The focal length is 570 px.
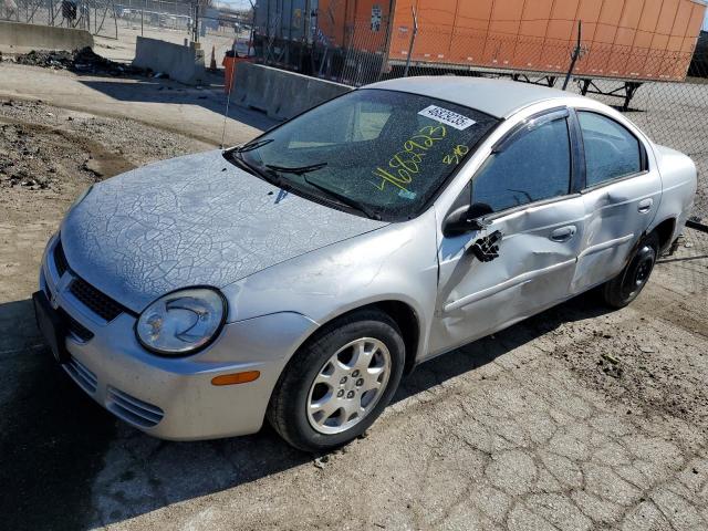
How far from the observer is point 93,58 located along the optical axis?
1639cm

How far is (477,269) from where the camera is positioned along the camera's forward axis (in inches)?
117

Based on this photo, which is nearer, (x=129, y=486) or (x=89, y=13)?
(x=129, y=486)

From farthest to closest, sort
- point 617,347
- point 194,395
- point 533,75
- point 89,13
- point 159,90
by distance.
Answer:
point 89,13
point 533,75
point 159,90
point 617,347
point 194,395

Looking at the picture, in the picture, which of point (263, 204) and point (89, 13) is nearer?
point (263, 204)

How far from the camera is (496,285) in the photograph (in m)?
3.14

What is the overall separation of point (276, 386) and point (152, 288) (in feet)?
2.12

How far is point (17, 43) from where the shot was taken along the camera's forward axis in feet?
60.4

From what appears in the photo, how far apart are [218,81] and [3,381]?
1556 centimetres

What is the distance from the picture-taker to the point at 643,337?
433 cm

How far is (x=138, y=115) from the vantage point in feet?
33.8

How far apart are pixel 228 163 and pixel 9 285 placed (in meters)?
1.73

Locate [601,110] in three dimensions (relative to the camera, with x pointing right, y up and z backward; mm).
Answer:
(1689, 1062, -3916)

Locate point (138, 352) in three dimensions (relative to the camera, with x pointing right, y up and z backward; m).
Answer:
(-0.83, -0.33, -2.21)

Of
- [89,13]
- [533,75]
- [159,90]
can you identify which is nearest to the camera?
[159,90]

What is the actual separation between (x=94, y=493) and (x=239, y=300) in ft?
3.33

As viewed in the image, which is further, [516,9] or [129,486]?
[516,9]

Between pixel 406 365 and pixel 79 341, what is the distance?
1554 millimetres

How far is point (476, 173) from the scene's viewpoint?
2975 mm

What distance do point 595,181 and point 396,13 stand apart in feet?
32.5

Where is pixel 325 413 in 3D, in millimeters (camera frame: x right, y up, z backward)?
(-128, -672, -2609)

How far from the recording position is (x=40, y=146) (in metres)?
6.94

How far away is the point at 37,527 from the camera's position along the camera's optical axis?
2172 mm
